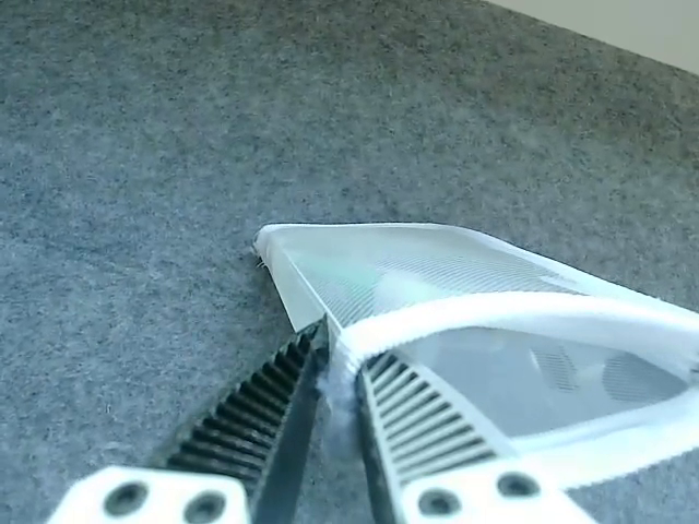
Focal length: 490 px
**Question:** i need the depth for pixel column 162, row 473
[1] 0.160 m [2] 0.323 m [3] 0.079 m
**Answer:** 3

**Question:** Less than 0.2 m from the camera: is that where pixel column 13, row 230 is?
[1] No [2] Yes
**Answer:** 1

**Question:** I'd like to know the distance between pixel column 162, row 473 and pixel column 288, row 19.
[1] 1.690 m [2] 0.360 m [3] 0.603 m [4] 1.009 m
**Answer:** 2

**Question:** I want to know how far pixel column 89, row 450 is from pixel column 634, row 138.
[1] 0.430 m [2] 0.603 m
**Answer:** 1

